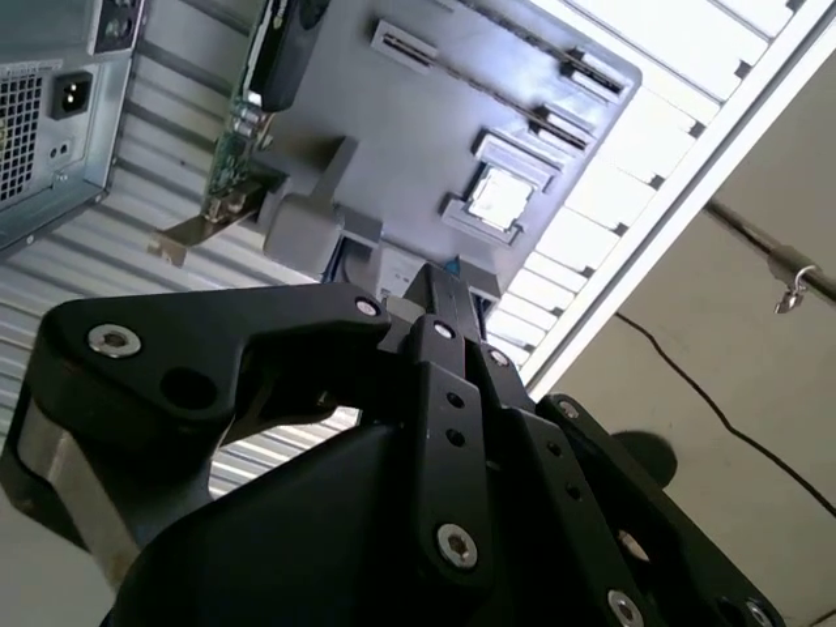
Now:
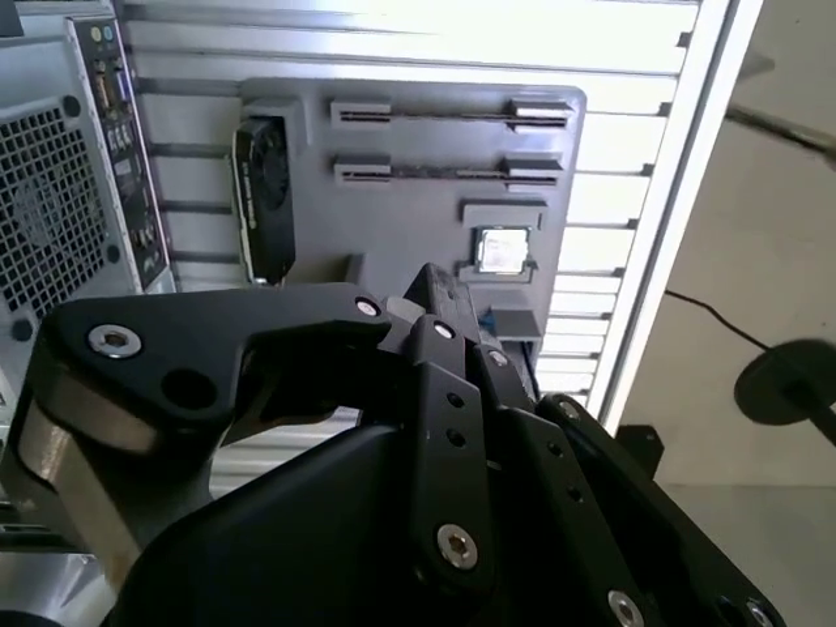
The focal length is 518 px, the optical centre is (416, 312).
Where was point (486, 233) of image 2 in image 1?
[493, 173]
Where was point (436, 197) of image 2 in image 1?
[461, 113]
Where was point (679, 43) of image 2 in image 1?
[739, 71]
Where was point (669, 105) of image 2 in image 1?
[704, 127]
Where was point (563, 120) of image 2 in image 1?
[619, 87]
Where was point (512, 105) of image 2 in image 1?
[577, 52]
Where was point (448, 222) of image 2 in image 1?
[461, 146]
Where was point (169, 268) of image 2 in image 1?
[130, 55]
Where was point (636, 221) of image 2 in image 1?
[626, 228]
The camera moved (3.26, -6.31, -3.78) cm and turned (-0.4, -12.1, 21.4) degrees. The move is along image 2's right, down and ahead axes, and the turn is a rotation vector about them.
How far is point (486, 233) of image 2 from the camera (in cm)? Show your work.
Match in image 1: (493, 173)
Lens distortion: small
Corrected for the turn = (493, 173) rotated by (0.4, 12.1, -21.4) degrees = (547, 123)
Shift in y = 123 - 233 = -110 px
Pixels from centre = 123 - 312 = -189 px
Depth = (focal length * move down - pixels from centre * move ahead) / shift = (518 * (-6.31) - (-189) * (-3.78)) / (-110) = (-3268.58 - 714.42) / (-110) = -3983 / (-110) = 36.2 cm
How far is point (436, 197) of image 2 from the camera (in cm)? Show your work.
Match in image 1: (461, 113)
Lens distortion: small
Corrected for the turn = (461, 113) rotated by (0.4, 12.1, -21.4) degrees = (492, 80)
Shift in y = 80 - 197 = -117 px
Pixels from centre = 80 - 312 = -232 px
Depth = (focal length * move down - pixels from centre * move ahead) / shift = (518 * (-6.31) - (-232) * (-3.78)) / (-117) = (-3268.58 - 876.96) / (-117) = -4145.54 / (-117) = 35.4 cm
